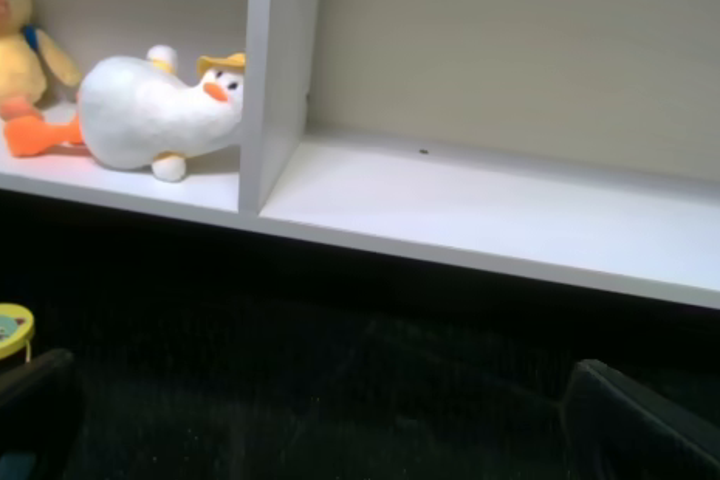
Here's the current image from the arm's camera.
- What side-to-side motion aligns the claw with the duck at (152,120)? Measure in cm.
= left 11.7
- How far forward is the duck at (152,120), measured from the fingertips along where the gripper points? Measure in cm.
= 24.2
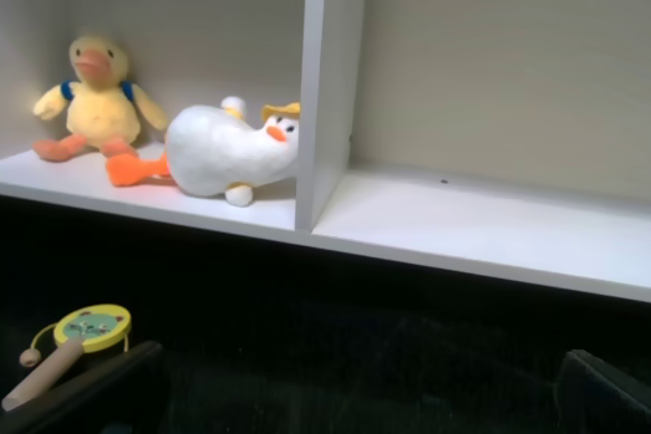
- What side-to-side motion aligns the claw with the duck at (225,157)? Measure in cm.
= left 11.6
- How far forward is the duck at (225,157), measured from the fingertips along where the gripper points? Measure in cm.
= 24.2
